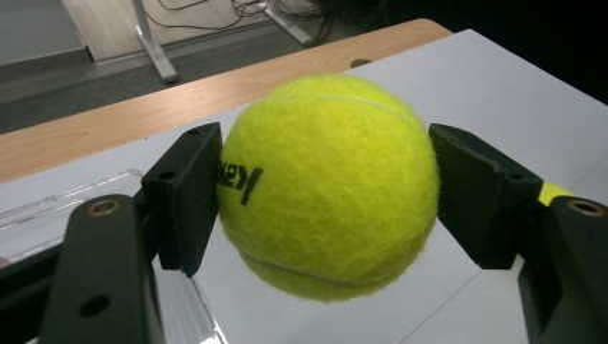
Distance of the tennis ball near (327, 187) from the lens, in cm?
approx. 7.9 centimetres
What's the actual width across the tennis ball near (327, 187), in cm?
approx. 6.6 centimetres
